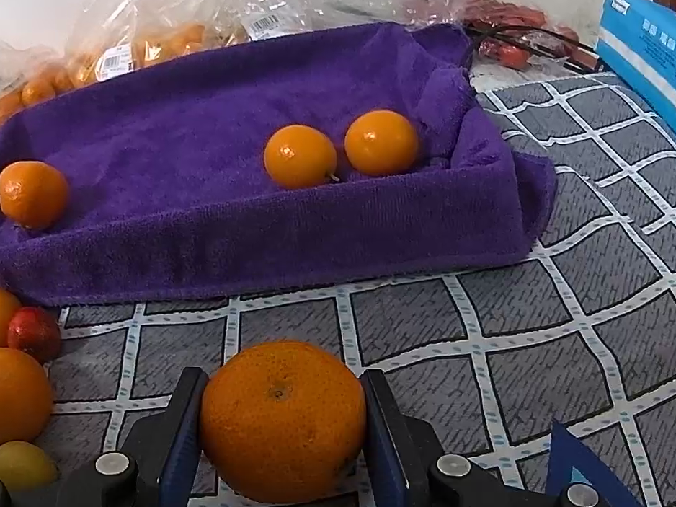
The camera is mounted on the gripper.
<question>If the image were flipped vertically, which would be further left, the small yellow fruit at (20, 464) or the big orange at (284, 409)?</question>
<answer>the small yellow fruit</answer>
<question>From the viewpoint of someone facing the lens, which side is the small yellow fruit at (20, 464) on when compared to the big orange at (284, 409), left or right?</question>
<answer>right</answer>
